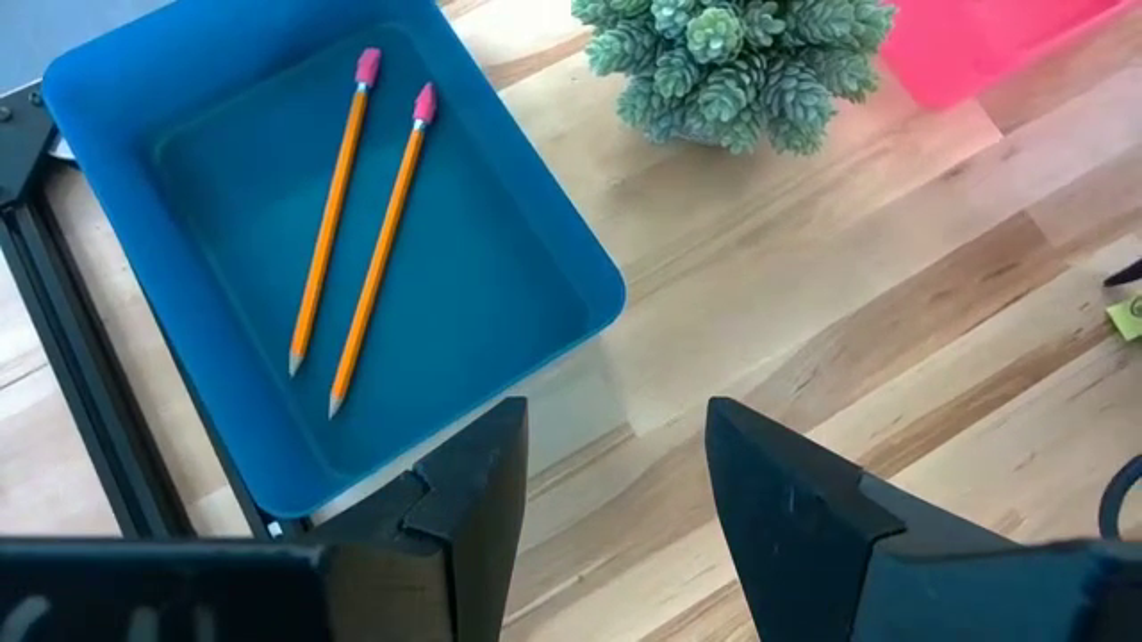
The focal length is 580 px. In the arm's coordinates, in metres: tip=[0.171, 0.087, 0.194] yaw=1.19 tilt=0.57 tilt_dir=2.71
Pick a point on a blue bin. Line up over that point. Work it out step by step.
Blue bin: pixel (357, 268)
Where the gripper would land: (582, 444)
Offset right in the picture ≈ -0.128 m
Offset up in the picture ≈ 0.099 m
Picture right, in the arm's axes = (cos(yaw), sin(yaw)) = (cos(1.19), sin(1.19)) = (0.372, 0.928)
Picture up, in the arm's axes = (-sin(yaw), cos(yaw)) = (-0.928, 0.372)
Move = offset right · picture right + offset up · picture up = -0.128 · (0.372, 0.928) + 0.099 · (-0.928, 0.372) = (-0.139, -0.082) m
Goal = tip + move = (0.171, 0.087) + (-0.139, -0.082) = (0.032, 0.005) m
Distance to move = √((-0.139)² + (-0.082)²) = 0.161 m
Lined up before moving (within 0.02 m)? 0.161 ≥ 0.02, so no
